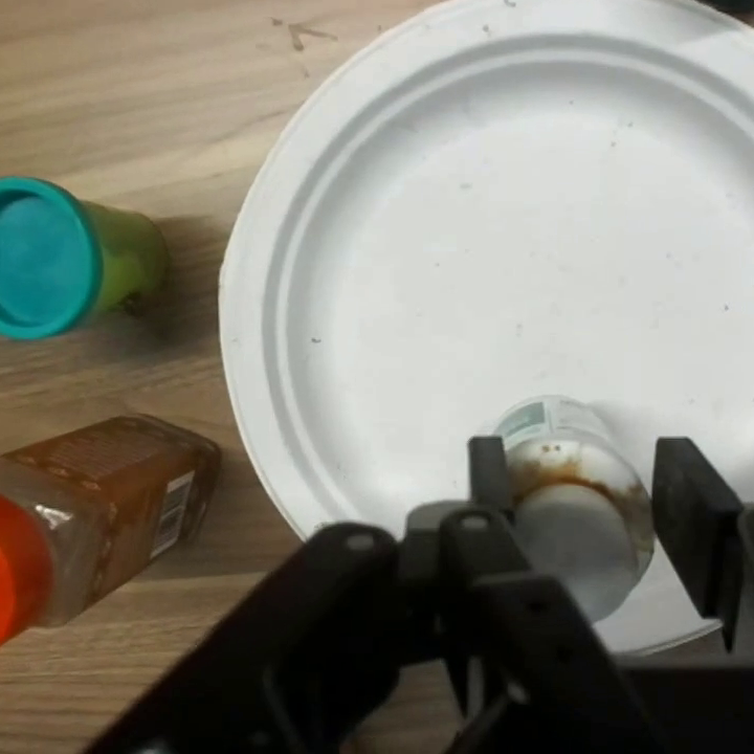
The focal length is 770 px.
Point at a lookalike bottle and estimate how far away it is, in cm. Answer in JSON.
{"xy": [0, 556], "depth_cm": 19.6}
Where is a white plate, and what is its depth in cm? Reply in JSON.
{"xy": [568, 211], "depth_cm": 25.5}
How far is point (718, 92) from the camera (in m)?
0.23
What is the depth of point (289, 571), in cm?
11.2
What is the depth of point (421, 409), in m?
0.28
